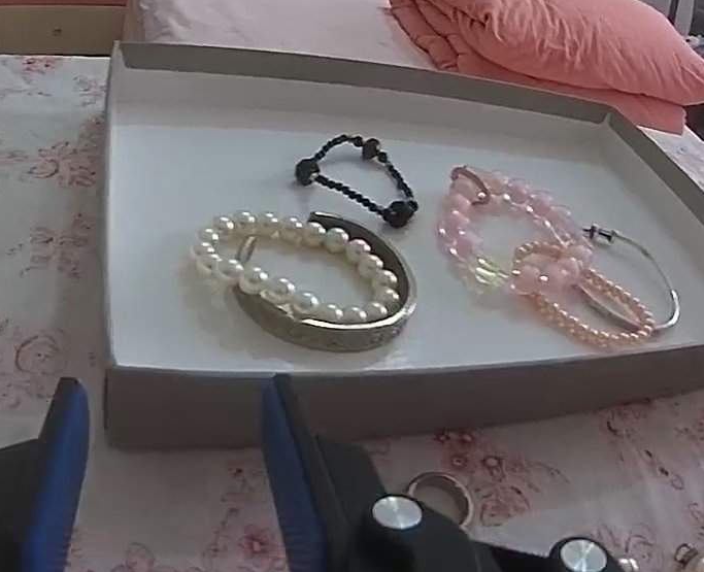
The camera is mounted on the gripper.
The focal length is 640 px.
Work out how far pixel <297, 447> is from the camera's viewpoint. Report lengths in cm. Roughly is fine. 10 cm.
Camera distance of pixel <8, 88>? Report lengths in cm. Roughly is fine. 29 cm.
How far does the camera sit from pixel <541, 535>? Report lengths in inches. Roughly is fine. 7 in.
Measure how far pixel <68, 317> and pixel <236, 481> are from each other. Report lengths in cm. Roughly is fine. 8 cm.
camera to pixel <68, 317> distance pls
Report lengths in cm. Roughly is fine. 19 cm.
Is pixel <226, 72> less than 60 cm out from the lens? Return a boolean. True
